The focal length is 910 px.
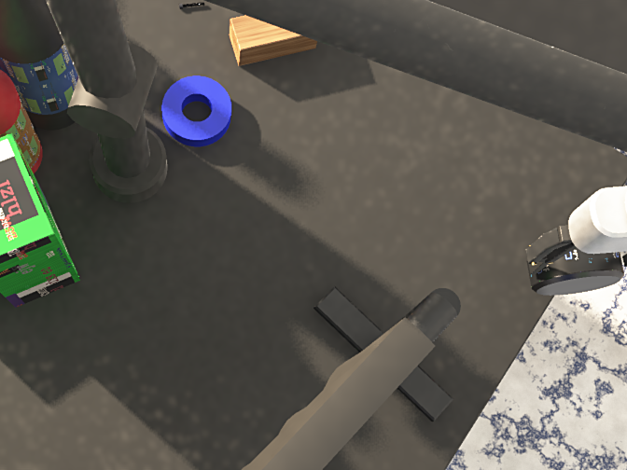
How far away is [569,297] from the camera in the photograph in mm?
1947

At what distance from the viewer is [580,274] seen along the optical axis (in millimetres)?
837

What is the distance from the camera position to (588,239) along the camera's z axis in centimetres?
71.6

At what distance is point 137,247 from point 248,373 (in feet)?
0.554

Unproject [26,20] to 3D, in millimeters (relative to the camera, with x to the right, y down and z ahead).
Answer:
(-236, -177, 736)

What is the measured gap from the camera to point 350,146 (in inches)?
38.02

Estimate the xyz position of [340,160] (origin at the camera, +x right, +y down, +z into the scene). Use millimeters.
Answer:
(28, -78, 960)

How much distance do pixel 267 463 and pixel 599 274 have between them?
38.5 centimetres

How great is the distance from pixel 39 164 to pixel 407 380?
1.409ft

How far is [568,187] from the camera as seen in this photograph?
982 mm

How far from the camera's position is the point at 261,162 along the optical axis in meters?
0.949

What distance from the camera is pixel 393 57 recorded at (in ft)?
1.783

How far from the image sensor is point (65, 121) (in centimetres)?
92.0

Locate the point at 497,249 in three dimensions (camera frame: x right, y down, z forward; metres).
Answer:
(0.191, 0.015, 0.953)

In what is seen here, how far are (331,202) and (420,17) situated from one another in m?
0.424

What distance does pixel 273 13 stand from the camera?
530 mm
